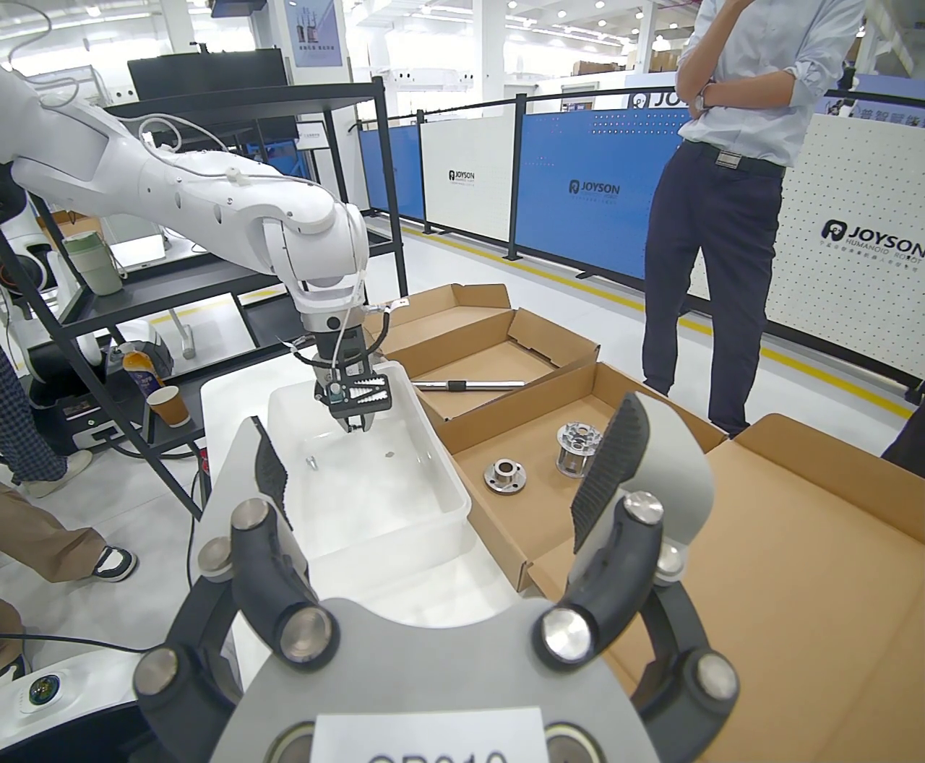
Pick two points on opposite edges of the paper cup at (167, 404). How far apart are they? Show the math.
Actual size ≈ 11.0 cm
Edge pixels: (159, 388), (178, 426)
Size in the image = √((178 - 159)² + (426 - 388)²) = 42 px
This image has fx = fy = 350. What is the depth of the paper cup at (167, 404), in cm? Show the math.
Distance = focal length · actual size / size in the image = 350 · 11.0 / 42 = 91.7 cm
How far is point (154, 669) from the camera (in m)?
0.057
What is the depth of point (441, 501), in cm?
43.0
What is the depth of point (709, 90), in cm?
75.7
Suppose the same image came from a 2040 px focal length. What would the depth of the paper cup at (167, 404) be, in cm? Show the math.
Distance = focal length · actual size / size in the image = 2040 · 11.0 / 42 = 534.3 cm
